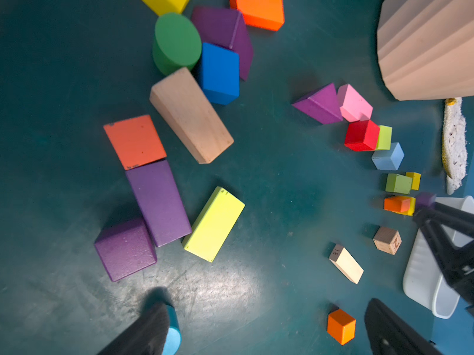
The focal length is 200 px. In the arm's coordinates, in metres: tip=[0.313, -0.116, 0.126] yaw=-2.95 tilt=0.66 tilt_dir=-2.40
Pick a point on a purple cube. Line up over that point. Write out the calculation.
Purple cube: pixel (124, 249)
Where the gripper would land: (204, 239)
Offset right in the image: about -0.057 m
Offset up in the image: about 0.010 m (measured parallel to the ground, though from here the point appears below the landing spot)
Image right, in the arm's axes = (cos(yaw), sin(yaw)) = (cos(-2.95), sin(-2.95)) = (-0.982, -0.190)
Image up, in the arm's axes = (-sin(yaw), cos(yaw)) = (0.190, -0.982)
Move = offset right * image right + offset up * image up = -0.057 * (-0.982, -0.190) + 0.010 * (0.190, -0.982) = (0.058, 0.001) m
New position = tip + move = (0.313, -0.116) + (0.058, 0.001) = (0.371, -0.115) m
Distance to move = sqrt(0.058^2 + 0.001^2) = 0.058 m
Already lined up (within 0.02 m)? 0.058 >= 0.02, so no
